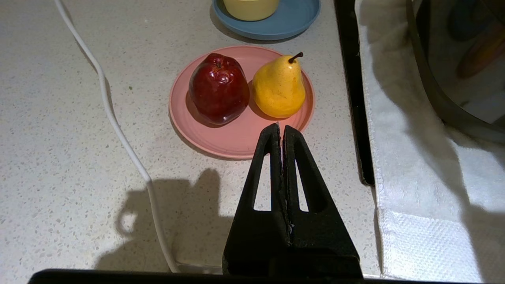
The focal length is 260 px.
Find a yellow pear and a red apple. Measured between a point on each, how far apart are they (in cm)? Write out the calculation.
Yellow pear: pixel (277, 80), depth ≈ 30.3 cm
Red apple: pixel (218, 82), depth ≈ 29.0 cm
Offset in the image plane ≈ 6.9 cm
Depth offset = 30.3 - 29.0 = 1.3 cm
Straight-line distance = √(offset in the image plane² + depth offset²) = √(6.9² + 1.3²) = 7.0 cm
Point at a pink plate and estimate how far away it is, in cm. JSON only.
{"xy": [229, 141], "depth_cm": 34.3}
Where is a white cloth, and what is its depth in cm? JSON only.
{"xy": [439, 170], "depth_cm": 31.8}
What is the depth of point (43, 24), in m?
0.461
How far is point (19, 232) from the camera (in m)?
0.288
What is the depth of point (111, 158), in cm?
33.5
